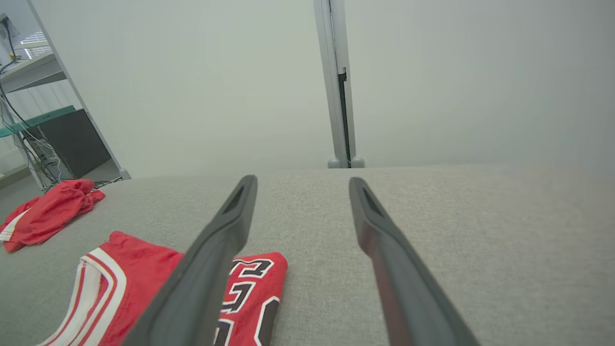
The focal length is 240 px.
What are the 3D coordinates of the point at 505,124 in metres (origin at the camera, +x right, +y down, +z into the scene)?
(0.486, -0.112, 0.551)

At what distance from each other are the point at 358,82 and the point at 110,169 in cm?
197.2

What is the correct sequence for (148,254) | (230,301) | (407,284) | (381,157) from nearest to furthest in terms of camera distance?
(407,284)
(230,301)
(148,254)
(381,157)

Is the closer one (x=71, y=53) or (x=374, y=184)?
(x=374, y=184)

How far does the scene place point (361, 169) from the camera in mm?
419

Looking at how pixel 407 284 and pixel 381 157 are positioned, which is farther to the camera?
pixel 381 157

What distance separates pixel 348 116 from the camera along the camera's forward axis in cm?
64.7

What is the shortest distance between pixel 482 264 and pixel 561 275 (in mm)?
61

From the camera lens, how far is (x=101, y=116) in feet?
2.94

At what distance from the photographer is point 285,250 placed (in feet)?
0.86

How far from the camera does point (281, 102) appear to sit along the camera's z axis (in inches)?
26.42

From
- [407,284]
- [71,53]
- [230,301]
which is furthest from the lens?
[71,53]

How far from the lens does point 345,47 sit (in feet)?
1.85

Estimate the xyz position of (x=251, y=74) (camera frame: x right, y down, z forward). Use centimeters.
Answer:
(-15.1, -26.9, 65.2)

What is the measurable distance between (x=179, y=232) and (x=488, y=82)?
688 mm

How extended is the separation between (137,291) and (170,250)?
57mm

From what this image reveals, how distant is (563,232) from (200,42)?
817mm

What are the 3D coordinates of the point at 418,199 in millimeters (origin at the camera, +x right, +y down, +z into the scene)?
(148, 38, 304)

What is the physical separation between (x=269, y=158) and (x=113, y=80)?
0.61m

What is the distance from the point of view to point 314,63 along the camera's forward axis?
1.951ft

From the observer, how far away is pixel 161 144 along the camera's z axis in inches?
35.03

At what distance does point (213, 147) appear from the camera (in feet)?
2.70

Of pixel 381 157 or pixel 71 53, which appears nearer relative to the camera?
pixel 381 157
